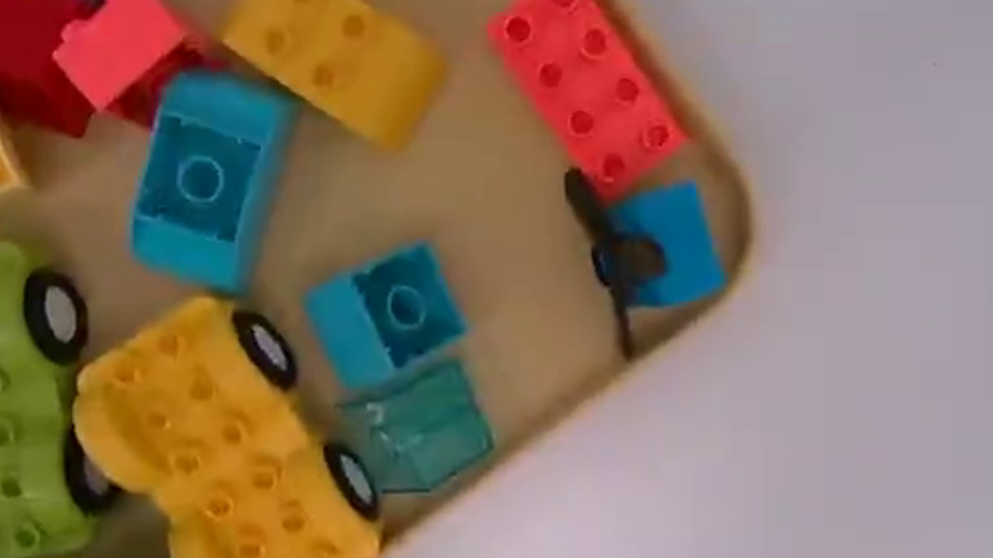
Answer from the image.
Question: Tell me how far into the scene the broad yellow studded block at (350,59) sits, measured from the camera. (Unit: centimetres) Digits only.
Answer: 22.4

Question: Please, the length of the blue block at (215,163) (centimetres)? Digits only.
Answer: 6.1

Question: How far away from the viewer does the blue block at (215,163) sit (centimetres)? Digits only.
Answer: 22.6

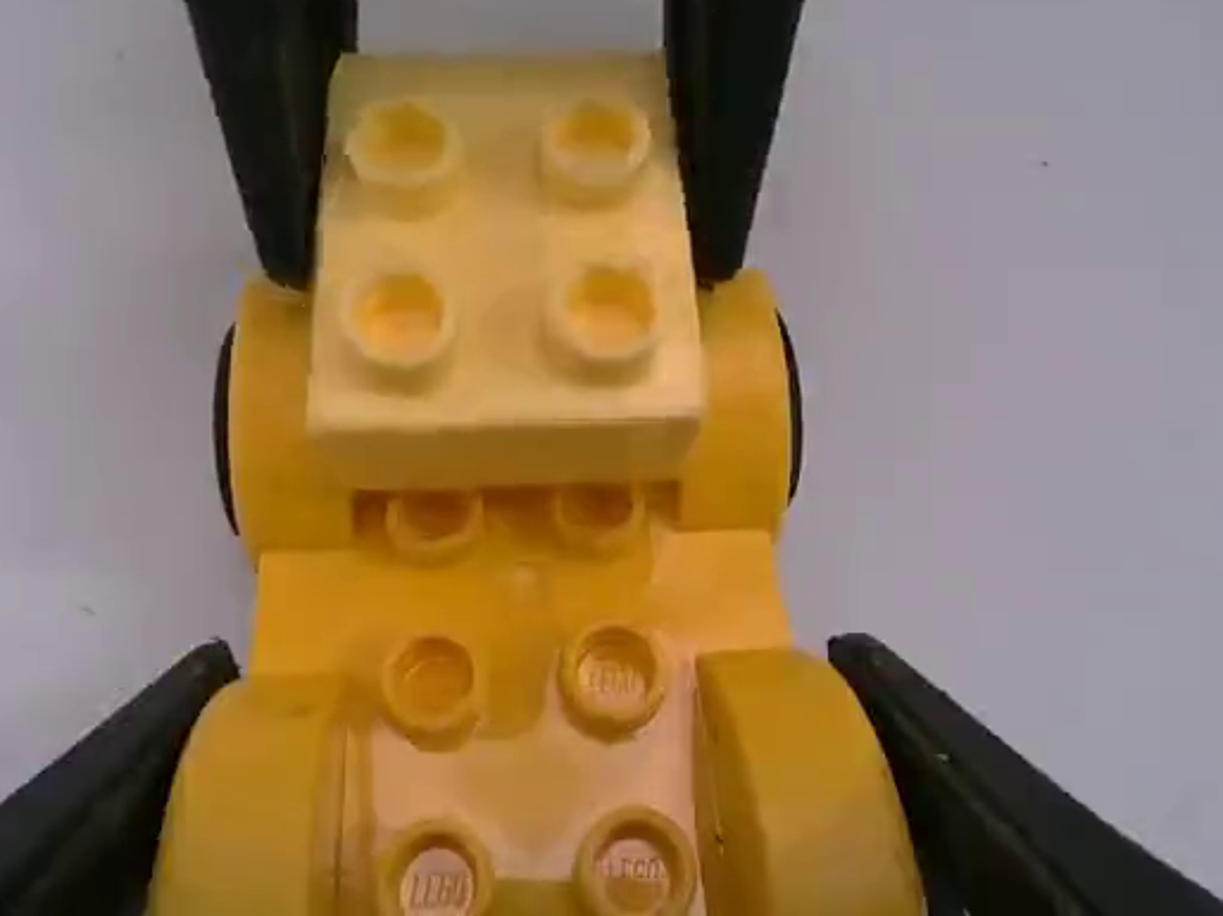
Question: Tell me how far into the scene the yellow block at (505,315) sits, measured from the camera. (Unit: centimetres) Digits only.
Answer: 7.8

